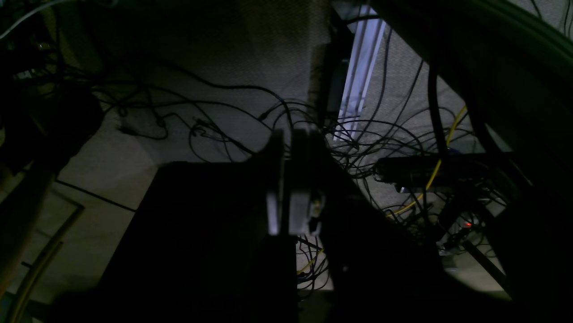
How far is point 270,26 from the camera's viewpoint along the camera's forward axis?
466 mm

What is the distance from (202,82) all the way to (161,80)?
0.305 feet

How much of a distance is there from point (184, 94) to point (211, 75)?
0.286ft

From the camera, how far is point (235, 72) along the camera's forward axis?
53.5 centimetres

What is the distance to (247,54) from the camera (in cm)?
50.6

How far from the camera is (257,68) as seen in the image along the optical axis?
525 millimetres

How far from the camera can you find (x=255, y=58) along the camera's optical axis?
1.675 feet

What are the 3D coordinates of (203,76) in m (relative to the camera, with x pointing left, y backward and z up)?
(0.198, -0.544, 0.196)

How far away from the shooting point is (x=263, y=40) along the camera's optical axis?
0.48 m

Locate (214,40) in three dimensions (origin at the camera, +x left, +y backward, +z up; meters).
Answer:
(0.155, -0.490, 0.249)

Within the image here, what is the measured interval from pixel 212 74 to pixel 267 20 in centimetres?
16.8

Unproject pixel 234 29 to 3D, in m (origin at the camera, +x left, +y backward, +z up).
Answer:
(0.111, -0.475, 0.263)

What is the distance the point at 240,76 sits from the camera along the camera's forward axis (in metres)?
0.54

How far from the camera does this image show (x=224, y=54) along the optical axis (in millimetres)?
507

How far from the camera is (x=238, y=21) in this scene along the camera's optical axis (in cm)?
46.5
